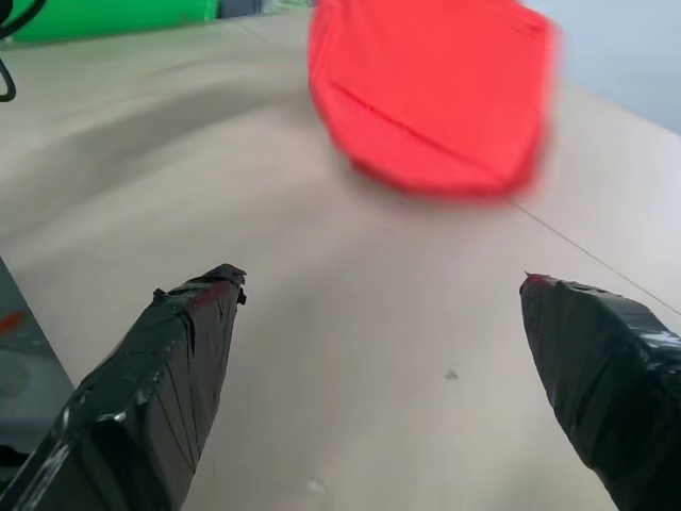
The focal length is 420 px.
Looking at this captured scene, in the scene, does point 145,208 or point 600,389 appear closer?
point 600,389

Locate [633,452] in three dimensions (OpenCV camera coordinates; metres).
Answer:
(0.045, 0.030, 0.063)

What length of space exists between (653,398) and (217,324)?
7.4 cm

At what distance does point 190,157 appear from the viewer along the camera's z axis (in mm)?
361

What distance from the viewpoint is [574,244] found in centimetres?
35.0

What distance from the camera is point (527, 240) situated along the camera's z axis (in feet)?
1.140

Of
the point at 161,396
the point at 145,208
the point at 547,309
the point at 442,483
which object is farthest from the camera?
the point at 145,208

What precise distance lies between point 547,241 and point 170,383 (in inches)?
13.84

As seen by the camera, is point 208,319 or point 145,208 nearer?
point 208,319

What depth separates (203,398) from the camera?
0.077 metres

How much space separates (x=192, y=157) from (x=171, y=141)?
3.0cm

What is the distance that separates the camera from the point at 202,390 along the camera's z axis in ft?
0.251

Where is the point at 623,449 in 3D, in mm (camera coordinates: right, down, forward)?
(45, 31, 65)

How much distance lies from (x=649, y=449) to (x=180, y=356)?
0.234ft

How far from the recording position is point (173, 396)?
6.4 cm

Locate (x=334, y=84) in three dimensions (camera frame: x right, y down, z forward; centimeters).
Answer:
(-0.1, -15.9, 39.0)

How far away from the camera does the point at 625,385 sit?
0.211 feet

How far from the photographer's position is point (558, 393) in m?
0.082

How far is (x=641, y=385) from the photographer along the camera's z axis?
61 millimetres

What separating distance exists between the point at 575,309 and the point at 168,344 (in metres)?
0.072

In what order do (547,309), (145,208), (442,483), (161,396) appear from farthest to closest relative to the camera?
(145,208)
(442,483)
(547,309)
(161,396)

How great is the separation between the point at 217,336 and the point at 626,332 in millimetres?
72

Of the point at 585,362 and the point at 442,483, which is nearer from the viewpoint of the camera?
the point at 585,362
